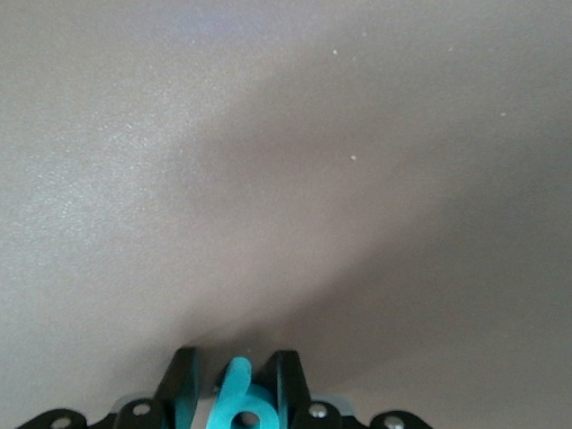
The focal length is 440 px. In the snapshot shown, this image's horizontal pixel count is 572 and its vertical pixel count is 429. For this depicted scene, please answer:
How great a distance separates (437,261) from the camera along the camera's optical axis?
0.150 meters

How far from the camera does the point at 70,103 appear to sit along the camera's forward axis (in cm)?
14.1

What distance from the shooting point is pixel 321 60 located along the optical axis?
14.0 cm

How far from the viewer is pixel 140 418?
11.2cm

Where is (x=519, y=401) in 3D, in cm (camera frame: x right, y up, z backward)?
(8.4, -6.7, -15.8)

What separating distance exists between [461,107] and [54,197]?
13.8cm

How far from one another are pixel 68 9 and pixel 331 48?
0.085 meters

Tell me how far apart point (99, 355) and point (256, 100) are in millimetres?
106

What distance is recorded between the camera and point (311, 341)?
15.3 centimetres

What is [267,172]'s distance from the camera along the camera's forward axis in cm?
14.5

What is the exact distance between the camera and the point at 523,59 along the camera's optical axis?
140 millimetres

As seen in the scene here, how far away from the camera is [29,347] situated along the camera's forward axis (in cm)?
15.3

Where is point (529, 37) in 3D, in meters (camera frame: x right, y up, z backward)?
(0.076, 0.056, -0.139)

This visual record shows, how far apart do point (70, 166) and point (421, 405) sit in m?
0.149

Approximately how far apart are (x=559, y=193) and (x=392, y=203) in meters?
0.055

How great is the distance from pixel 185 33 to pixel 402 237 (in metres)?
0.097

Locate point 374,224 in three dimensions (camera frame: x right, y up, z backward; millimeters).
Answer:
(29, -3, -147)

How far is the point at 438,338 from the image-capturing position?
6.05 inches
